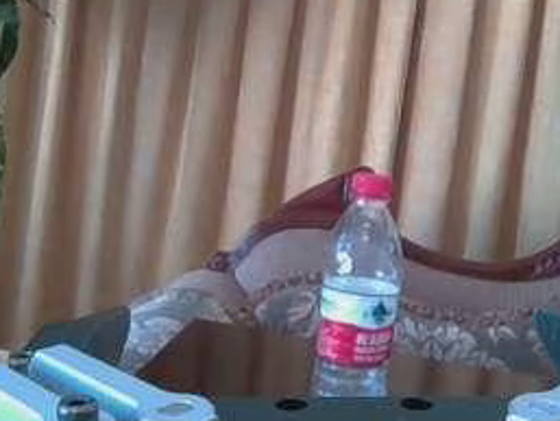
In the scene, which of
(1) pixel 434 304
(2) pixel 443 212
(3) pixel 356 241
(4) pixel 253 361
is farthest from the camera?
(2) pixel 443 212

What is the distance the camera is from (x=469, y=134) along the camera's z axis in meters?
2.59

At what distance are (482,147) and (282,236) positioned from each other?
797 mm

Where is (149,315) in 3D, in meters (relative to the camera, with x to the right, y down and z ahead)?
(-0.254, 0.201, 1.705)

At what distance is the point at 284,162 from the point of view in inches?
106.69

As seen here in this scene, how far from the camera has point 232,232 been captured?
8.971ft

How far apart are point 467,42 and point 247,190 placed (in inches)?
32.12

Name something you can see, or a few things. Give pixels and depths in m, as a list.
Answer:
- bottle [356,289]: 0.675 m

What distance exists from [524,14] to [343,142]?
26.11 inches

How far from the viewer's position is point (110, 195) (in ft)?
9.01

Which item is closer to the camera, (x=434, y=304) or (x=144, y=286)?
(x=434, y=304)

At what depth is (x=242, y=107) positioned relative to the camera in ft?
8.79

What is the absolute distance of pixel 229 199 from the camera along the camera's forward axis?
2.74 meters

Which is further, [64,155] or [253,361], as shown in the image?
[64,155]

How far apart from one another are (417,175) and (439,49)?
15.24 inches

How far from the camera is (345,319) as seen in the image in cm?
67.6

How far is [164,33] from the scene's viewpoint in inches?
105.63

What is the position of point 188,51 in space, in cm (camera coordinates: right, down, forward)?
(-28.8, -50.4, 268.4)
